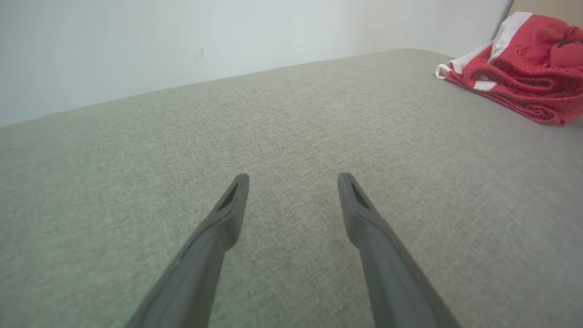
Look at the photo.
Measured from the camera, the pale wall near (182, 46) is 413 millimetres away.
The distance from point (472, 232) to the pale wall near (182, 46) is 508 millimetres.
Measured from the camera, point (472, 232) is 116 millimetres away.
The camera is separated from point (345, 82) by 254 millimetres.
The camera sees point (67, 191) at a depth of 120 millimetres.
